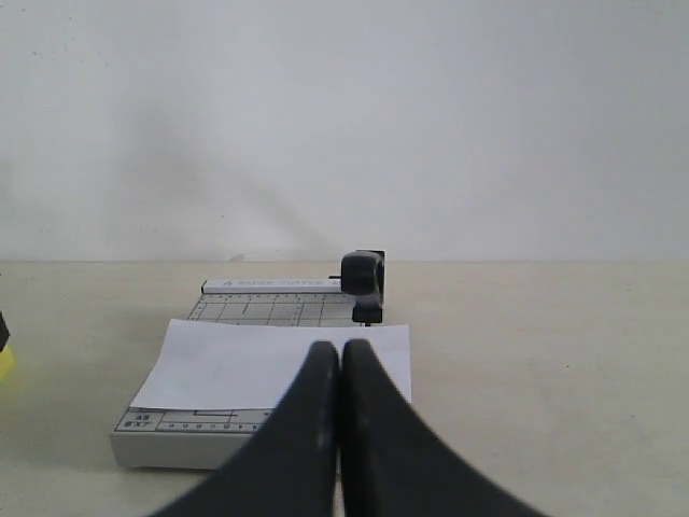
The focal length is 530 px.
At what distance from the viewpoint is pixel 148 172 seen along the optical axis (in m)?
0.68

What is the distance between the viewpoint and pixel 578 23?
0.56 metres

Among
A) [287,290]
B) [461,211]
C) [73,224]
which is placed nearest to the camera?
[287,290]

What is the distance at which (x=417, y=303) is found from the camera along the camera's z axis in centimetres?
59.6

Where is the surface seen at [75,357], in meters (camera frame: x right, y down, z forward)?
(-0.266, 0.121, 0.534)

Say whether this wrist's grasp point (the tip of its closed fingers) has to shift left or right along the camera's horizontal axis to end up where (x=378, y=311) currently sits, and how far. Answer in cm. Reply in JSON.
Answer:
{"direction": "right", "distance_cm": 3.3}

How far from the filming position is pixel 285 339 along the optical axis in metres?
0.47

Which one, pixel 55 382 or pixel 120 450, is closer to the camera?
pixel 120 450

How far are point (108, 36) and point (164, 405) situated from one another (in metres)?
0.44

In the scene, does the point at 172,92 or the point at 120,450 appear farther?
the point at 172,92

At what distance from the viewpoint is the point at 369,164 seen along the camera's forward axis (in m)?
0.65

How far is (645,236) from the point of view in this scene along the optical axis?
0.65m

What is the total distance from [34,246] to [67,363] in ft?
0.96

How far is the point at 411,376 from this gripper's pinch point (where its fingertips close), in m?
0.38

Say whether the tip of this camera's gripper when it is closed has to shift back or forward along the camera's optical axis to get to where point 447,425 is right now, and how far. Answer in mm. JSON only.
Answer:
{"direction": "forward", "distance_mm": 301}

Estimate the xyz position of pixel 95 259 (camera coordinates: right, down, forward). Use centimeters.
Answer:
(-34.6, 3.2, 74.5)

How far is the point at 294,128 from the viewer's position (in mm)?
640

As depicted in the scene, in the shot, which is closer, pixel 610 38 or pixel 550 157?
pixel 610 38

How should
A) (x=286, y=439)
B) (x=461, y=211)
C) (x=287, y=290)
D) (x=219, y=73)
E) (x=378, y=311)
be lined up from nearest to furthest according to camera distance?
(x=286, y=439) → (x=378, y=311) → (x=287, y=290) → (x=219, y=73) → (x=461, y=211)

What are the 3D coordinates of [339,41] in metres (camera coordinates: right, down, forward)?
(-0.004, -0.217, 0.594)

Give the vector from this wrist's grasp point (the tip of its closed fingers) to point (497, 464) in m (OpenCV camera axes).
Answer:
(0.111, 0.132, 0.263)

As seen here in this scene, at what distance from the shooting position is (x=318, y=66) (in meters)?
0.61

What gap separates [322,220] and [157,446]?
1.198 feet

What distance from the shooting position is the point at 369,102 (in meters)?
0.62

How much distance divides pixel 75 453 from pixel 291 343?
0.18 m

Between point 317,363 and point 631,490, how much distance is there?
0.35 m

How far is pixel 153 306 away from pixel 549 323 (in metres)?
0.44
